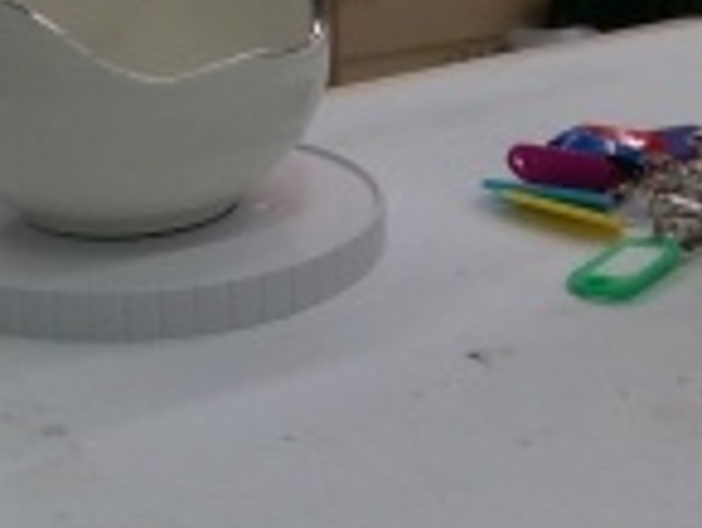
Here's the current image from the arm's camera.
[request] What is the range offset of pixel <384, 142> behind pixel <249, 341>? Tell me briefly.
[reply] How much farther pixel <384, 142> is than pixel <249, 341> from the camera: 7.2 inches.
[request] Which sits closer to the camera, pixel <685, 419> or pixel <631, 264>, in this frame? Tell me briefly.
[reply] Measured from the camera, the closer of pixel <685, 419> and pixel <631, 264> is pixel <685, 419>.
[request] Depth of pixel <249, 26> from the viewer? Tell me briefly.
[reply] Relative to the camera, pixel <249, 26> sits at a depth of 14.5 inches.
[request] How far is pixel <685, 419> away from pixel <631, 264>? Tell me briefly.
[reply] Pixel <631, 264> lies at a distance from pixel <685, 419> of about 3.8 inches.
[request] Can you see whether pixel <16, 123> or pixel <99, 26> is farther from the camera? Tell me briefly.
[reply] Comparing pixel <16, 123> with pixel <99, 26>, the object at greater depth is pixel <99, 26>.
